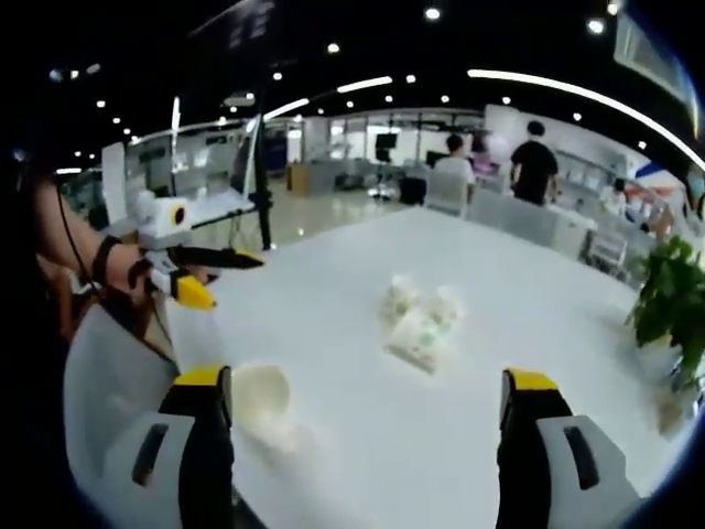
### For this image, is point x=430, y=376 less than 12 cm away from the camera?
no

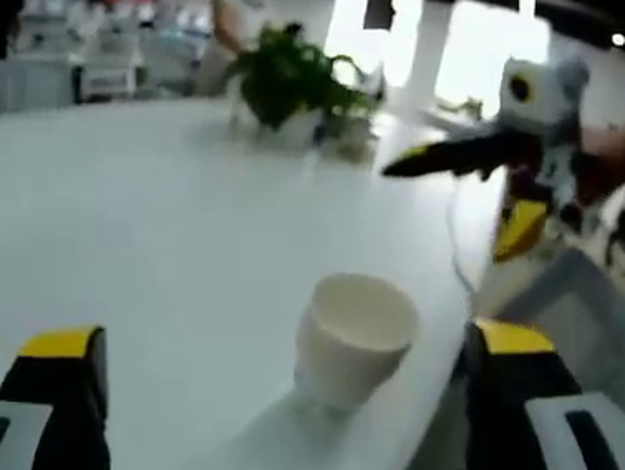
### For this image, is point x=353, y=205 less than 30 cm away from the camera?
no

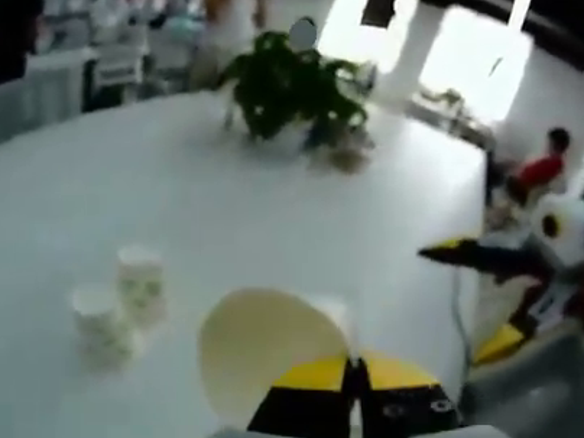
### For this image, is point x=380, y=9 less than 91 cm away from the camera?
no

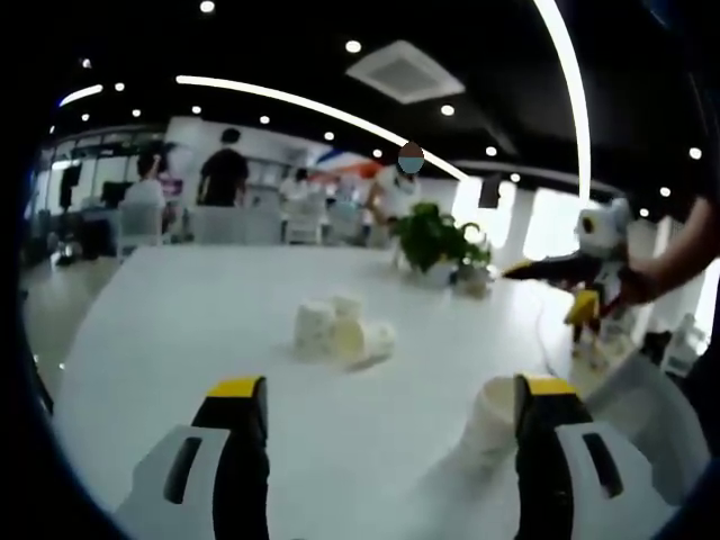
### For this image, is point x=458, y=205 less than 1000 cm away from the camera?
yes

